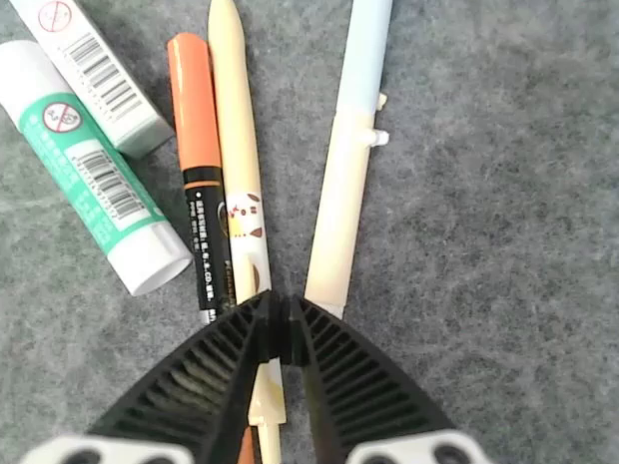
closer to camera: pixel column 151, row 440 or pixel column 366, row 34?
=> Pixel column 151, row 440
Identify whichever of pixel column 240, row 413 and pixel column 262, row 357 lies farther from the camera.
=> Pixel column 262, row 357
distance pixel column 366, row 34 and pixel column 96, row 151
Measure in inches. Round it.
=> 3 in
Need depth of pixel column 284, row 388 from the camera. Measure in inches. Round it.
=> 5 in
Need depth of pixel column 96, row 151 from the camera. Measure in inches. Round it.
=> 5 in
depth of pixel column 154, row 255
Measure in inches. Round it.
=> 5 in
